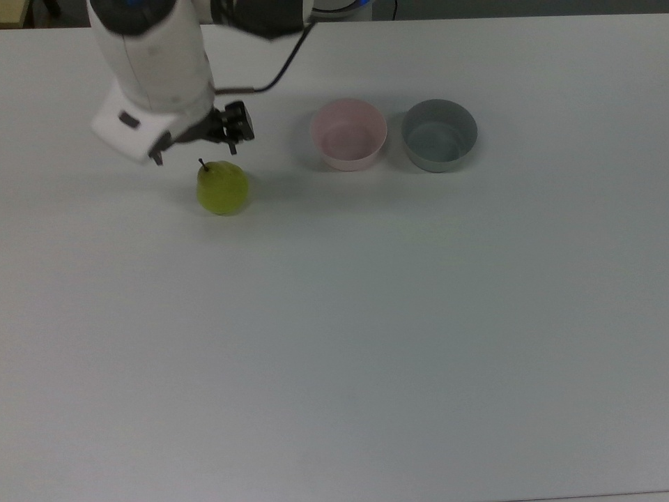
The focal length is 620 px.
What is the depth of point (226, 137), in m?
0.763
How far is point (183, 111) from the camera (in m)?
0.611
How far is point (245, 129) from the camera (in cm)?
75.1
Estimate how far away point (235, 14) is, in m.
0.566
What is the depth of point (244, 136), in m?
0.771
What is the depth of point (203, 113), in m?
0.644
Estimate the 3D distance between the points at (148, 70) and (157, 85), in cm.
2.5
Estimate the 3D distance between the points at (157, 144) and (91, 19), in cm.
14.9
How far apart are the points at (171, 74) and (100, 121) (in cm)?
11.7
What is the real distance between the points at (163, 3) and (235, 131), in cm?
29.6
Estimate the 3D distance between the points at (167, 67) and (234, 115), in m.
0.199
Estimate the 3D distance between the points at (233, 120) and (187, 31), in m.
0.226
